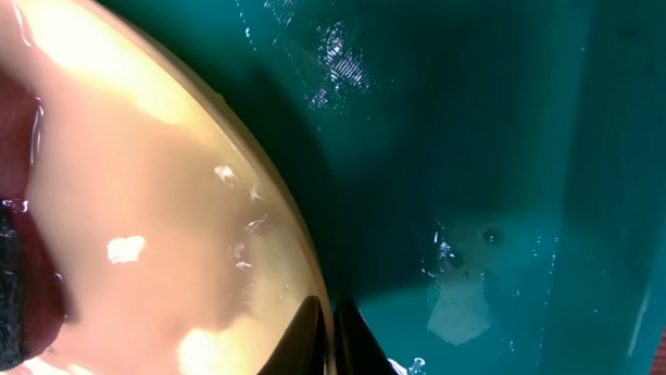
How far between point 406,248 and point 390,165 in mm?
23

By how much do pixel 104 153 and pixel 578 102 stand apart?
4.42 inches

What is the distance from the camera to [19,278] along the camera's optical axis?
4.19 inches

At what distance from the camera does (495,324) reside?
0.095m

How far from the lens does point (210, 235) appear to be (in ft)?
0.318

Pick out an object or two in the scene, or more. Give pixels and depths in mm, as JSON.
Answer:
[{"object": "turquoise tray floor", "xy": [473, 157], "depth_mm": 78}]

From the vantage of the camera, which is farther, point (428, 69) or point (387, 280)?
point (387, 280)

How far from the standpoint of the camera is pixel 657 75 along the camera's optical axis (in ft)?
0.216

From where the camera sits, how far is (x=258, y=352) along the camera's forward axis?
110 millimetres

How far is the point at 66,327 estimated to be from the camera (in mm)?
120

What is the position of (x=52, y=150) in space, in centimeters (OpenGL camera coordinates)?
(-7.6, 1.0, -9.4)

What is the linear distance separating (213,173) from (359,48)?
0.047 m

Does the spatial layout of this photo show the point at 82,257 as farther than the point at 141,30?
Yes

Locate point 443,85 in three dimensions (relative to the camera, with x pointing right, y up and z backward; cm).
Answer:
(2.3, 2.1, -7.3)

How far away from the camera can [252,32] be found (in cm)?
7.5

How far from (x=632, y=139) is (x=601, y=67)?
17 mm

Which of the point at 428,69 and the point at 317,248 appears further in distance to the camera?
the point at 317,248

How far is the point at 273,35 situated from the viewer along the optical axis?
2.93 inches
